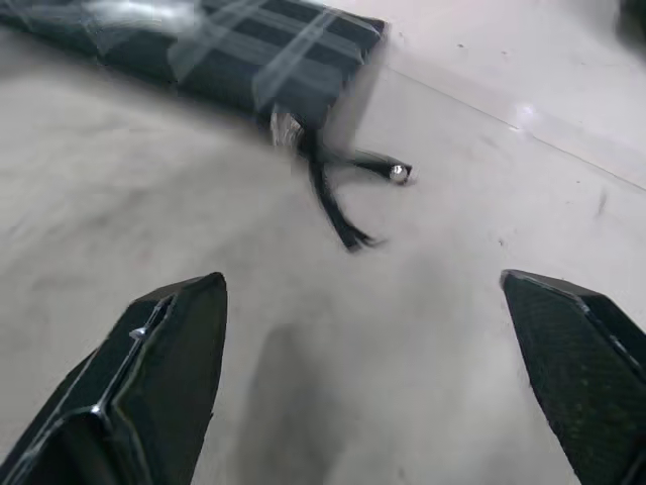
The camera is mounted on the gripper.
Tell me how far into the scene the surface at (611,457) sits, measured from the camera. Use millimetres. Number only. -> 62
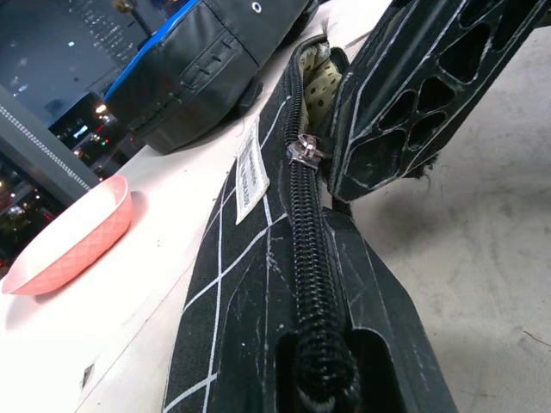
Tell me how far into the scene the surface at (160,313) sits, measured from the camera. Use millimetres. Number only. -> 208
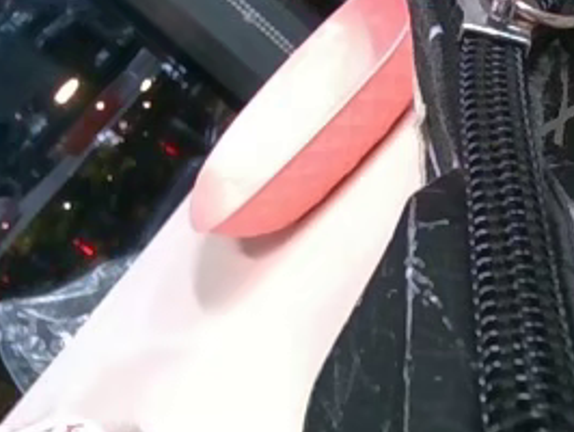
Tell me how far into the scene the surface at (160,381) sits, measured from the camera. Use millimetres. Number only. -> 432
